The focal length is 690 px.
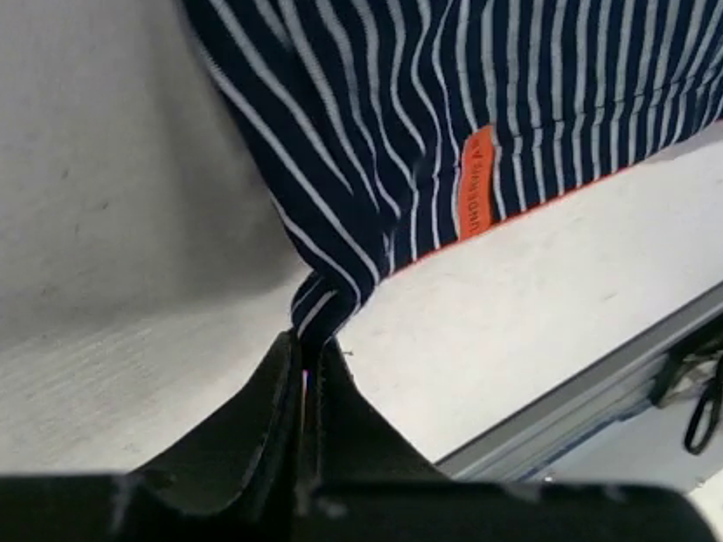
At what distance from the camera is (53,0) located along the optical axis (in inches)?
3.60

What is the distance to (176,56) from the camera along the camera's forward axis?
0.11 meters

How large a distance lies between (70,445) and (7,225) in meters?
0.07

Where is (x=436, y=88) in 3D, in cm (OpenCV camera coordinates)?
(1.6, -3.8, 14.2)

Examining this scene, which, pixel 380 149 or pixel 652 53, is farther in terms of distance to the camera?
pixel 652 53

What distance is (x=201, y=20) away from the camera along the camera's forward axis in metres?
0.10

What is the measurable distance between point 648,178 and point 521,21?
0.10 metres

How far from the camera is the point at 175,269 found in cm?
13.8

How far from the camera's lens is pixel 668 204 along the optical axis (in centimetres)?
24.3

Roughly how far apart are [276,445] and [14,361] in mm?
75

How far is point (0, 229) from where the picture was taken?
0.363ft

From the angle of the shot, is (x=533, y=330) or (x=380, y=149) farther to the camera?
(x=533, y=330)

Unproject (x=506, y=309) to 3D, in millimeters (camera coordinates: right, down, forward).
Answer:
(49, 13, 232)

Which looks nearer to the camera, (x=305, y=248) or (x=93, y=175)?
(x=93, y=175)

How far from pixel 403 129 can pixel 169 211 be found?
0.05 metres

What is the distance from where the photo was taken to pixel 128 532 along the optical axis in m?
0.03

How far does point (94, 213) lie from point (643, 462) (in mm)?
516

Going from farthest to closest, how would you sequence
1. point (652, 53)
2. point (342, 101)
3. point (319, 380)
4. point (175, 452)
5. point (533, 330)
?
1. point (533, 330)
2. point (652, 53)
3. point (342, 101)
4. point (319, 380)
5. point (175, 452)

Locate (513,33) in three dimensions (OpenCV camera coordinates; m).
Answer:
(0.032, -0.050, 0.144)

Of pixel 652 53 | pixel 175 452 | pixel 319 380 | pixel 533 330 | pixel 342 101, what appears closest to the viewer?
pixel 175 452

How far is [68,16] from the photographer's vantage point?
94 millimetres

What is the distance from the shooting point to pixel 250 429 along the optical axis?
0.09m
